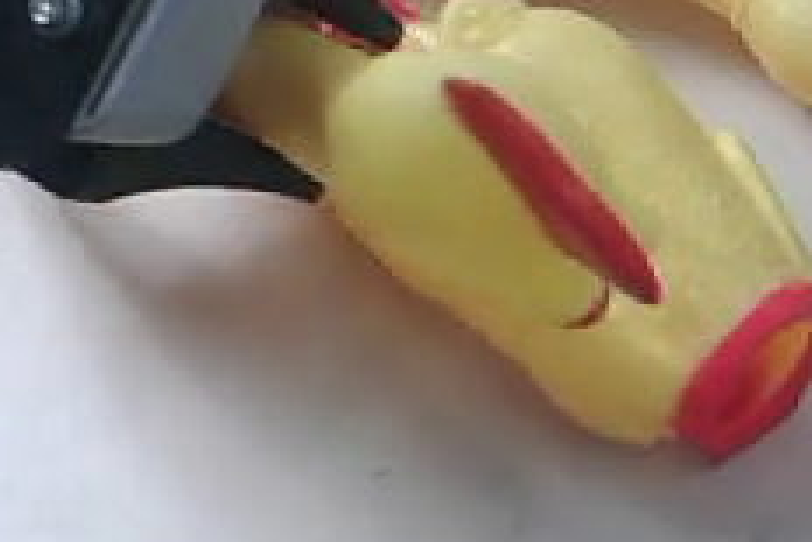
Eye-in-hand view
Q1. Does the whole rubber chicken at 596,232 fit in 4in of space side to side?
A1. Yes.

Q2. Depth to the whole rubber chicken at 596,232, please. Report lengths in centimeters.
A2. 38.2

